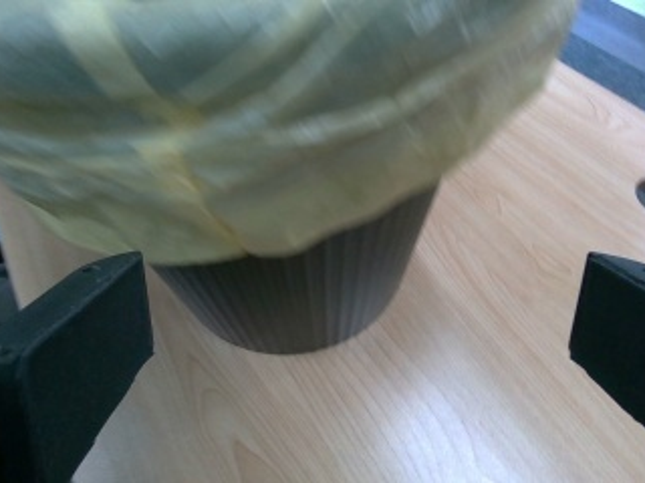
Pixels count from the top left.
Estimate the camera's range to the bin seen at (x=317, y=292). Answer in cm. About 23.8 cm.
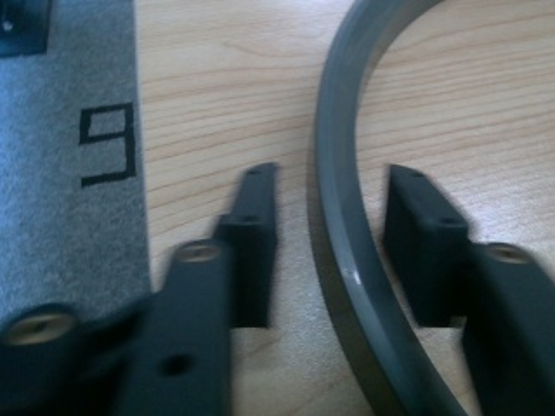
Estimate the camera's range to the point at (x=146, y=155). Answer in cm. About 12.5 cm.
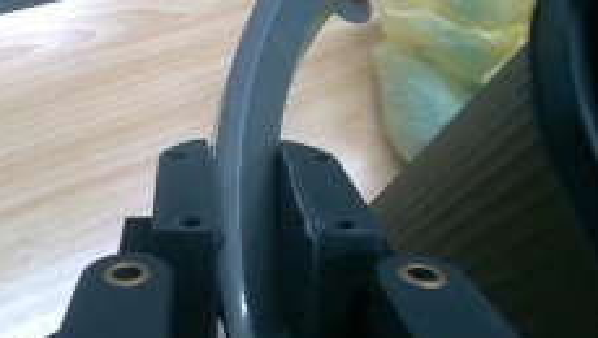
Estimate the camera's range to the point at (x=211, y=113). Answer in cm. About 46.5 cm.
